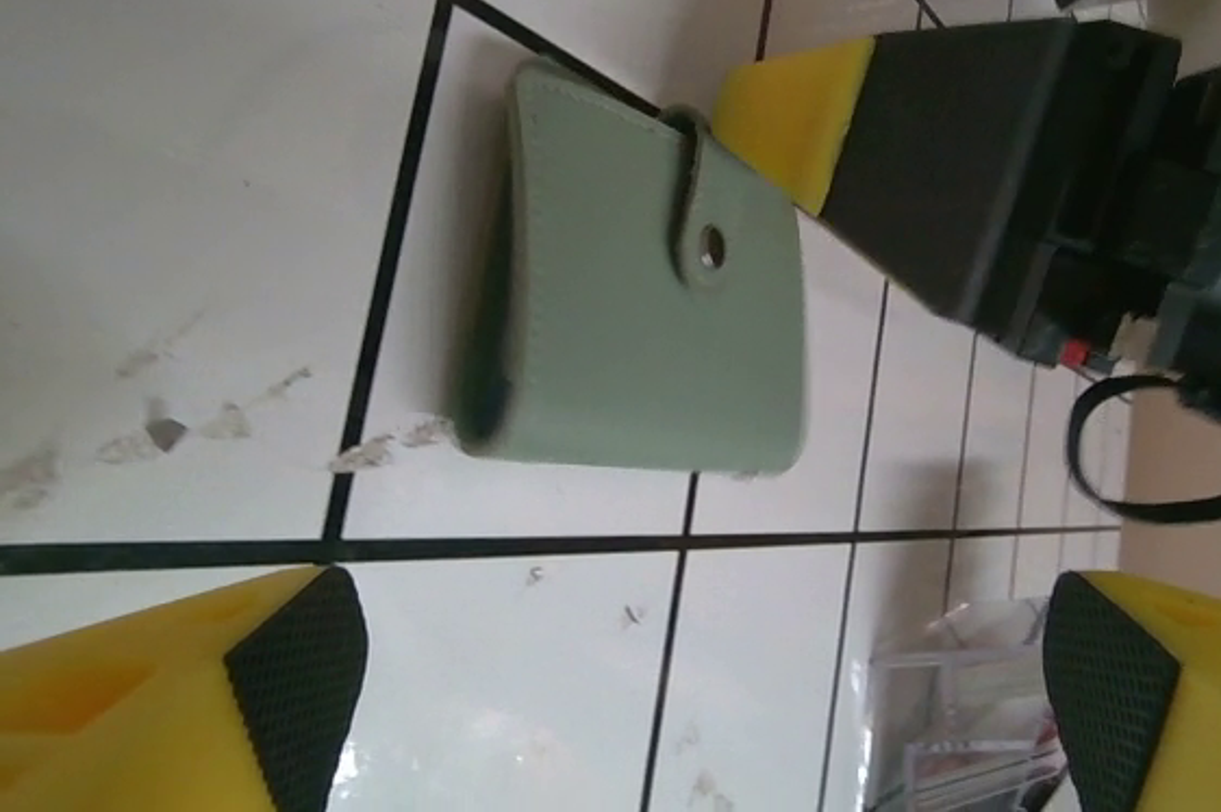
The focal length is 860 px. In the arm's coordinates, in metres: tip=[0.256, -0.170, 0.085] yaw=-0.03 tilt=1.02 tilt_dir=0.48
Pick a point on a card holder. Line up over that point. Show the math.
Card holder: pixel (631, 300)
Going straight down, the gripper lands at: (314, 498)
Gap right in the picture ≈ 0.061 m
Gap up in the picture ≈ 0.031 m
Picture right, in the arm's axes = (cos(yaw), sin(yaw)) = (cos(-0.03), sin(-0.03)) = (1.000, -0.030)
Picture up, in the arm's axes = (-sin(yaw), cos(yaw)) = (0.030, 1.000)
Move = gap right × picture right + gap up × picture up = 0.061 × (1.000, -0.030) + 0.031 × (0.030, 1.000) = (0.062, 0.029) m
New position = tip + move = (0.256, -0.170) + (0.062, 0.029) = (0.318, -0.141) m
Length of the move = √(0.062² + 0.029²) = 0.068 m
Already lined up (within 0.02 m)? 0.068 ≥ 0.02, so no
